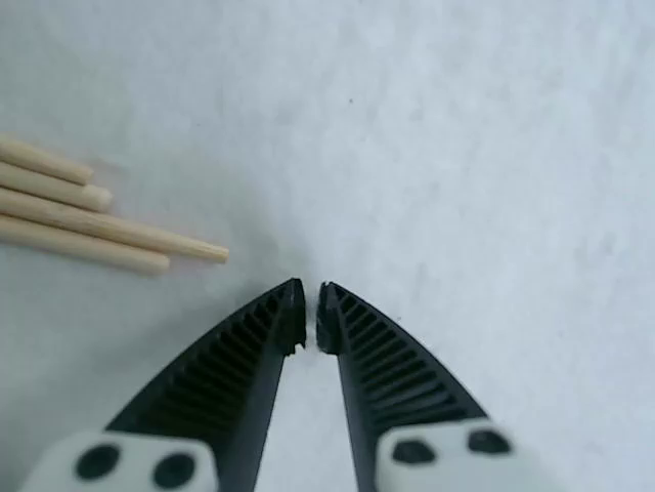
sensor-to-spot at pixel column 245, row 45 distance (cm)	13.3
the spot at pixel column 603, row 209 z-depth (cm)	18.1
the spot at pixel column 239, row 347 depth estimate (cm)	10.3
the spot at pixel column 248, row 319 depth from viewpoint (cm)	11.4
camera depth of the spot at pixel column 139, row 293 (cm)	13.4
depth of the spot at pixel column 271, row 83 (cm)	13.6
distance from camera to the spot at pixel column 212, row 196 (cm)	13.4
